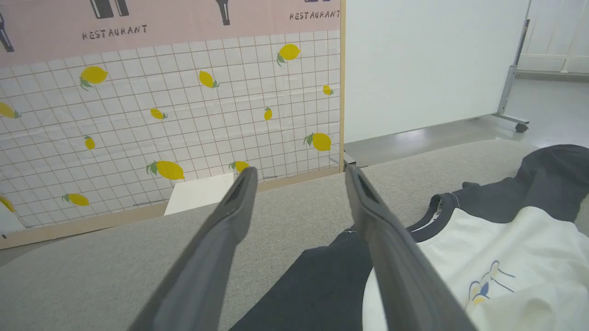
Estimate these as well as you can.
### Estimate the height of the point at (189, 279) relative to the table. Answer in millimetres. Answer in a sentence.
It's 178 millimetres up.

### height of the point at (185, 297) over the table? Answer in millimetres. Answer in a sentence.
It's 177 millimetres up.

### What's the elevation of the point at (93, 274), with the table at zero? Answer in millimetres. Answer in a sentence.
Its height is 0 millimetres.

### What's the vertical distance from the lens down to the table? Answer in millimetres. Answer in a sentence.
The camera is at 229 millimetres.

